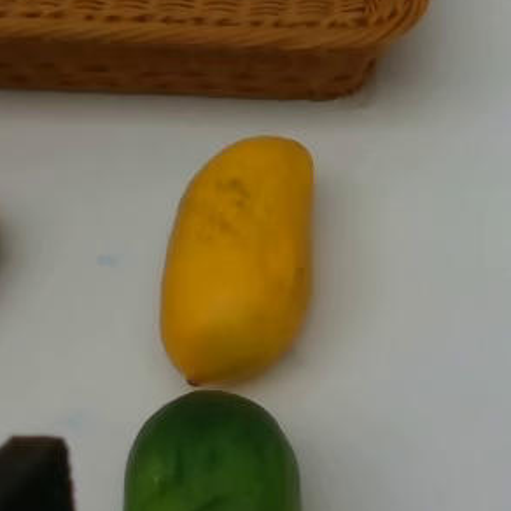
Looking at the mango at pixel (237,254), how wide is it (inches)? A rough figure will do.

About 2 inches.

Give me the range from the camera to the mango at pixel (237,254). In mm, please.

About 406 millimeters.

